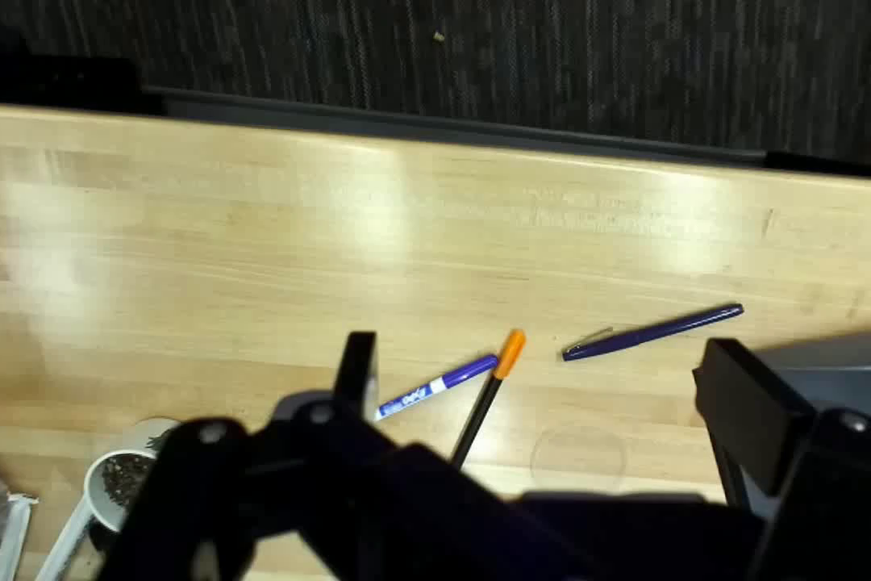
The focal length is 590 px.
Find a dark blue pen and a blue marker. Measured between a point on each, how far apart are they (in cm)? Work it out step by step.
Dark blue pen: pixel (627, 340), depth ~ 45.9 cm
Blue marker: pixel (484, 364), depth ~ 46.8 cm
Difference in the image plane ~ 11.2 cm
Depth difference = 46.8 - 45.9 = 0.9 cm
Straight-line distance = sqrt(difference in the image plane**2 + depth difference**2) = sqrt(11.2**2 + 0.9**2) = 11.2 cm
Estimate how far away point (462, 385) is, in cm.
48.1
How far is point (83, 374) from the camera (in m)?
0.486
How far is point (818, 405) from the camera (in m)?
0.478
